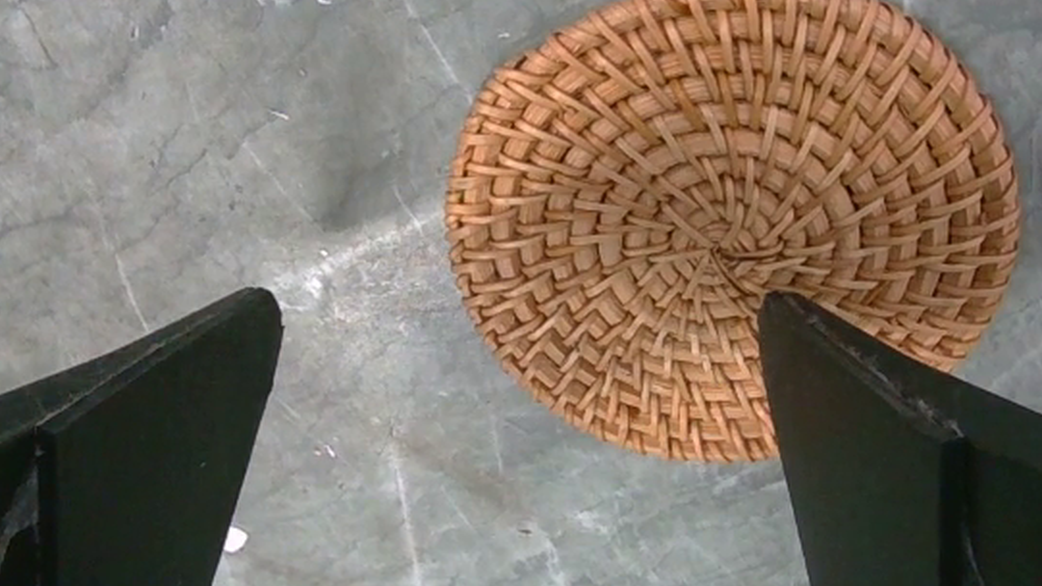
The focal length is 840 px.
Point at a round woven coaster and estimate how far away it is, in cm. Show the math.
Pixel: (734, 147)
Endpoints: (481, 334), (974, 87)
Size in the image = √((974 − 481)² + (334 − 87)²) = 551 px
Actual size ≈ 9.7 cm
Depth = focal length × actual size / size in the image = 840 × 9.7 / 551 = 14.8 cm
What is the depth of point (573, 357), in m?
0.16
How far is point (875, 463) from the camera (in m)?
0.09
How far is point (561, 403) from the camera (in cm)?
16.9
